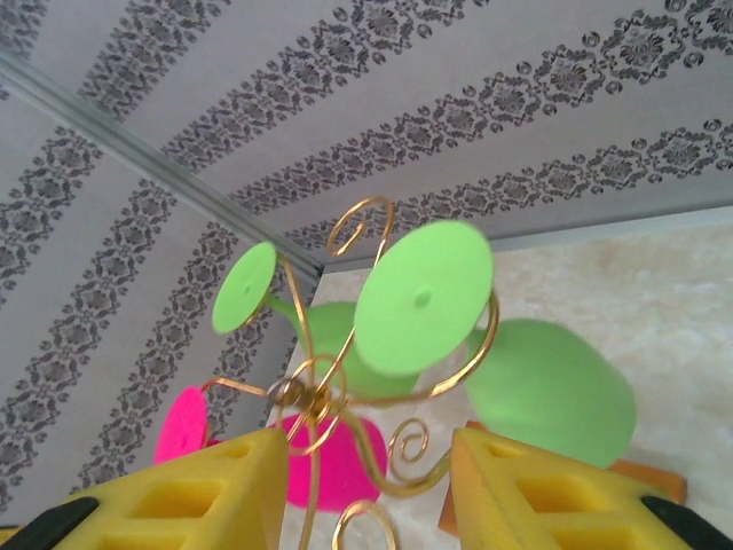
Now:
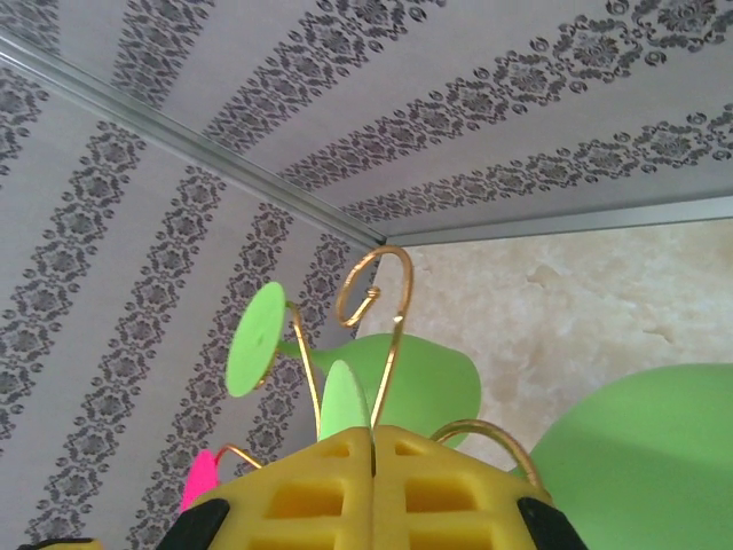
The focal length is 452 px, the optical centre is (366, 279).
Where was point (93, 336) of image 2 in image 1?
[24, 336]
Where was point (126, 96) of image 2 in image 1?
[89, 107]
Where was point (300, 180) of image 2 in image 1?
[250, 203]
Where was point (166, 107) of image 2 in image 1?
[130, 120]
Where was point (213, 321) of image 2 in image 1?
[153, 330]
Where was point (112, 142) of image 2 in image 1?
[69, 148]
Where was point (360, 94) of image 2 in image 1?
[321, 122]
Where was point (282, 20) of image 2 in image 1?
[265, 50]
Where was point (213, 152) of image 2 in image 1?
[168, 169]
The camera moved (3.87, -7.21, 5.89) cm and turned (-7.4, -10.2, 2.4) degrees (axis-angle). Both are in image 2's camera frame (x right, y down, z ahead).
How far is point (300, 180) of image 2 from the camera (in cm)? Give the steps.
Same point in image 1: (250, 203)
Lens distortion: small
With the camera's turn undone = (250, 203) rotated by (7.4, 10.2, -2.4) degrees = (327, 148)
Parallax in y = 148 − 180 = -32 px
Pixels from centre = 148 − 279 = -131 px
Depth = (focal length × move down − pixels from centre × move ahead) ÷ parallax = (452 × (-7.21) − (-131) × 5.89) ÷ (-32) = (-3258.92 − (-771.59)) ÷ (-32) = -2487.33 ÷ (-32) = 77.7 cm
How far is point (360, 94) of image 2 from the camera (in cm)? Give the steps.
Same point in image 1: (321, 122)
Lens distortion: small
With the camera's turn undone = (321, 122) rotated by (7.4, 10.2, -2.4) degrees = (393, 54)
Parallax in y = 54 − 94 = -40 px
Pixels from centre = 54 − 279 = -225 px
Depth = (focal length × move down − pixels from centre × move ahead) ÷ parallax = (452 × (-7.21) − (-225) × 5.89) ÷ (-40) = (-3258.92 − (-1325.25)) ÷ (-40) = -1933.67 ÷ (-40) = 48.3 cm
